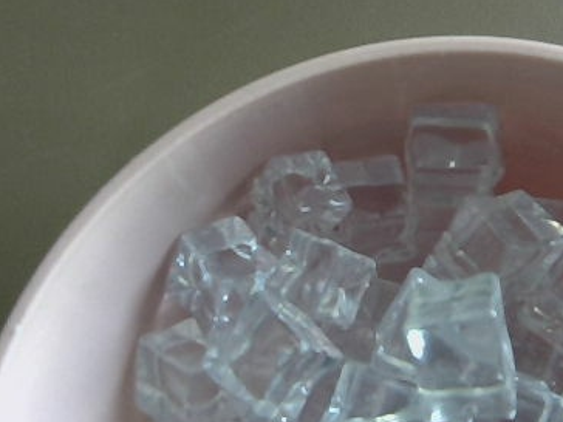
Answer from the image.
The spot at pixel 116,404 sits 20 cm from the camera.
Checking the spot at pixel 181,220 against the spot at pixel 484,17, the one with less depth is the spot at pixel 181,220.
The distance between the lens and the spot at pixel 19,56 is 25 cm.
Looking through the camera, the spot at pixel 435,206 is about 19 cm away.
Looking through the camera, the spot at pixel 226,421 is about 19 cm away.
The distance separating the spot at pixel 116,404 and the spot at pixel 19,56 is roughly 13 cm.
A string stretched from the spot at pixel 435,206 to the spot at pixel 226,421 would measure 8 cm.
From where the picture was taken, the spot at pixel 163,130 is about 25 cm away.
